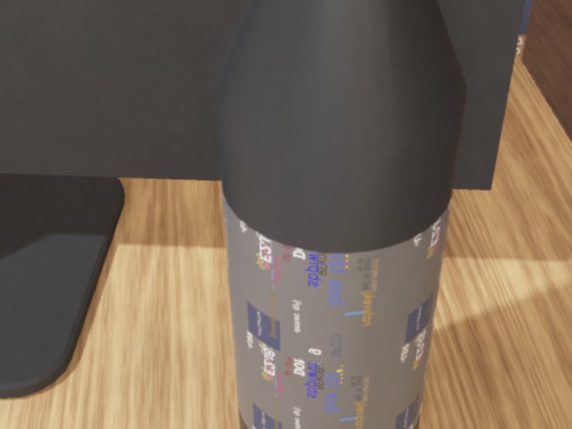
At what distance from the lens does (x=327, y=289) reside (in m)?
0.27

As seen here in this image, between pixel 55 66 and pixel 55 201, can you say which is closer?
pixel 55 66

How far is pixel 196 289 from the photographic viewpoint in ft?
1.50

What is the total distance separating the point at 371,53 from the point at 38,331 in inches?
10.34

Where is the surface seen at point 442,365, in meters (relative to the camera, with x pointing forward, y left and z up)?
(0.416, -0.075, -0.073)

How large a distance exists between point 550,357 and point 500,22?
0.550 feet

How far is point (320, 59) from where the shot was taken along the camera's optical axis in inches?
8.91

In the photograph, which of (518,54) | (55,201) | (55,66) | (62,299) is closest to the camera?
(55,66)

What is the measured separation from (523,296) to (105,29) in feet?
0.82

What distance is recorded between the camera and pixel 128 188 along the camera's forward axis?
0.53 metres

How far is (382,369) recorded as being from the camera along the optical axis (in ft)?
0.97

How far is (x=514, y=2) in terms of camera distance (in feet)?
1.13

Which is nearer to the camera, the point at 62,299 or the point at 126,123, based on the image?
the point at 126,123

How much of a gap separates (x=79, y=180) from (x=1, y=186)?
46 mm

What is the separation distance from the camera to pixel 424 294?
0.934 feet

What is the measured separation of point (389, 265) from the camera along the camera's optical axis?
0.26m

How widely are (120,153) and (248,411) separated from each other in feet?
0.47

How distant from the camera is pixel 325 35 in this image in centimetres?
22.4

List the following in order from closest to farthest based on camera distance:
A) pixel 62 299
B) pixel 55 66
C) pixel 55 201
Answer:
pixel 55 66 → pixel 62 299 → pixel 55 201

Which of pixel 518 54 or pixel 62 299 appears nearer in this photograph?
pixel 62 299

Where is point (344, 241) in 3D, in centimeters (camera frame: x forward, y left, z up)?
(25.3, -1.7, -0.8)

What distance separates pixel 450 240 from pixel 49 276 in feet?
0.72

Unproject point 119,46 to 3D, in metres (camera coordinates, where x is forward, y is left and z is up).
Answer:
(0.370, 0.071, 0.072)
